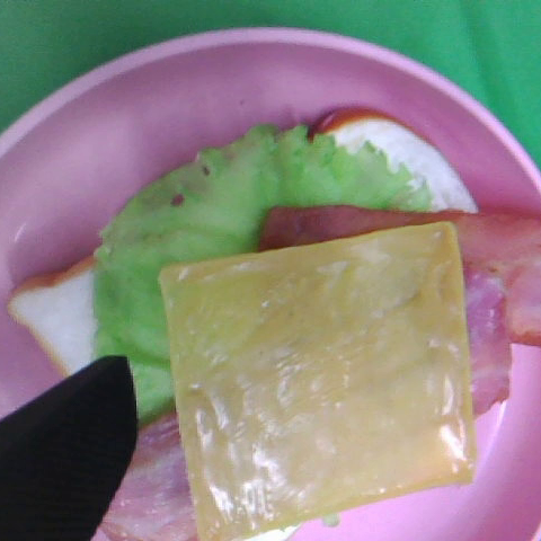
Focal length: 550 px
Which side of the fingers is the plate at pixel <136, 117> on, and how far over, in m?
Left 0.058 metres
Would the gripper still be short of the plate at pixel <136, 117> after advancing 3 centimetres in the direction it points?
Yes
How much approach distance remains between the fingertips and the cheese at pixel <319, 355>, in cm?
4.0 centimetres
